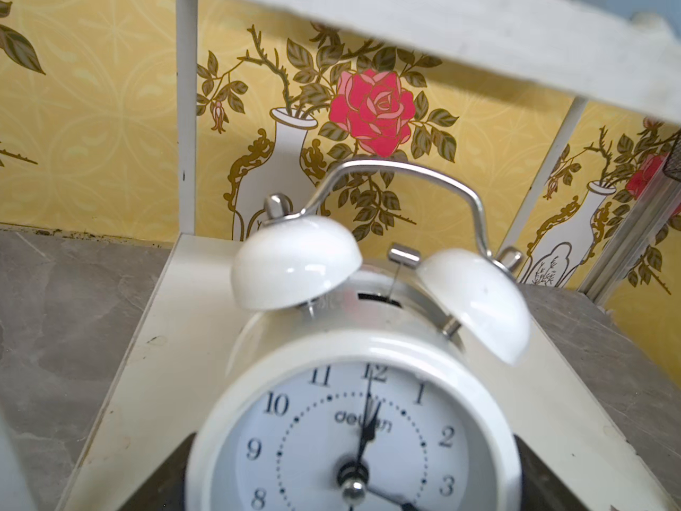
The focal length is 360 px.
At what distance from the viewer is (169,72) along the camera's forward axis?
0.446m

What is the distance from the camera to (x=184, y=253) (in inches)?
10.35

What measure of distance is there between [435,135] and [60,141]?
517mm

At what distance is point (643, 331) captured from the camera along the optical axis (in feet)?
2.176

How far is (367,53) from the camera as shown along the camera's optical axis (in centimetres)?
46.8

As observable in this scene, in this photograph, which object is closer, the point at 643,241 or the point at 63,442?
the point at 63,442

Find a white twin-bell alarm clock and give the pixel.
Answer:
(352,440)

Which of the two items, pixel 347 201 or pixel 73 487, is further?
pixel 347 201

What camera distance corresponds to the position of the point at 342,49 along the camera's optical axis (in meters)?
0.460

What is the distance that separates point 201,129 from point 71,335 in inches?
11.00

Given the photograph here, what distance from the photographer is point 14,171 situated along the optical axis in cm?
47.8

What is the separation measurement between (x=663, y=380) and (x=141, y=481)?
0.711 m

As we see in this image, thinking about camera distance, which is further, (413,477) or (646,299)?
(646,299)

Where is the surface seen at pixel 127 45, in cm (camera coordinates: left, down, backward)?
(25.4, -23.4, -42.4)

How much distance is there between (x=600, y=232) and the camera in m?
0.695

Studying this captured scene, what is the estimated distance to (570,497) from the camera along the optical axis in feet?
0.233

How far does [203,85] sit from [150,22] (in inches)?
3.12

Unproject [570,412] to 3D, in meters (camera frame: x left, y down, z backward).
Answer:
(-0.145, 0.093, -0.223)
